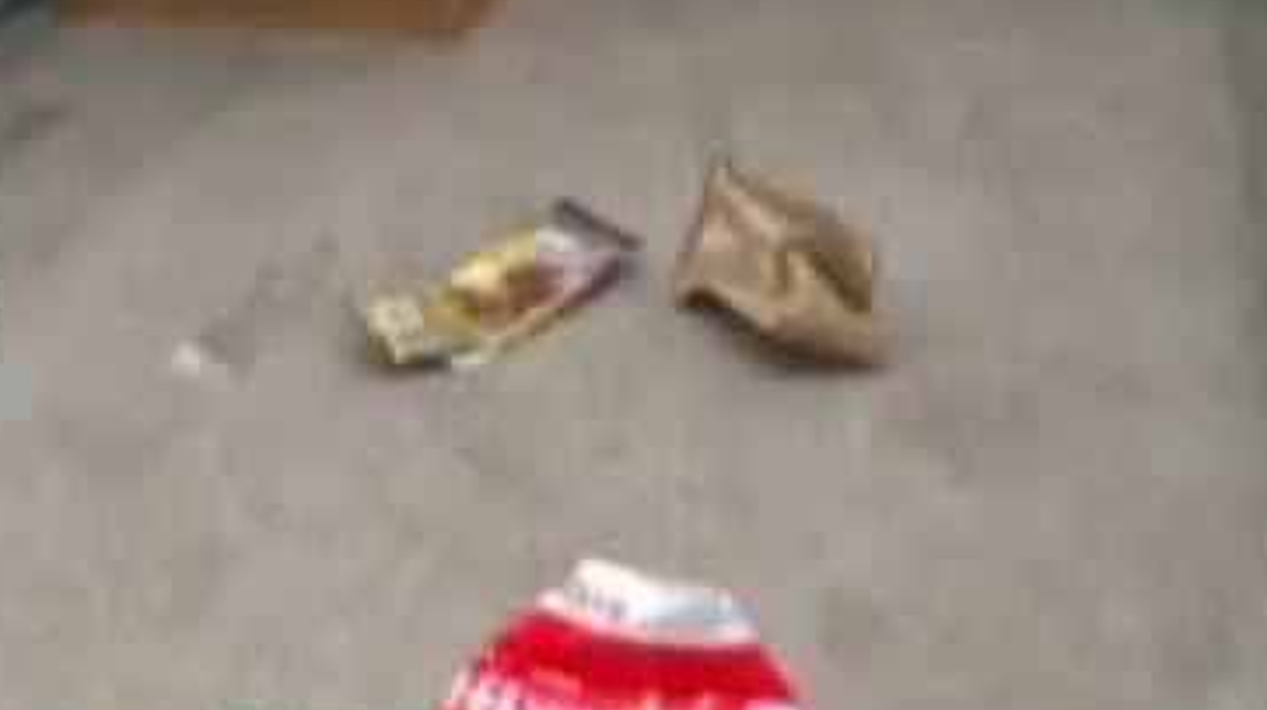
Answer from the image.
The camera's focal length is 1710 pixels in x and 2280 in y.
Operator: How long is the gold-brown wrapper located at (775, 257) please?
Robot: Around 0.136 m.
Operator: Estimate the distance from the camera to the gold-brown wrapper located at (775, 257).
Robot: Around 1.043 m.
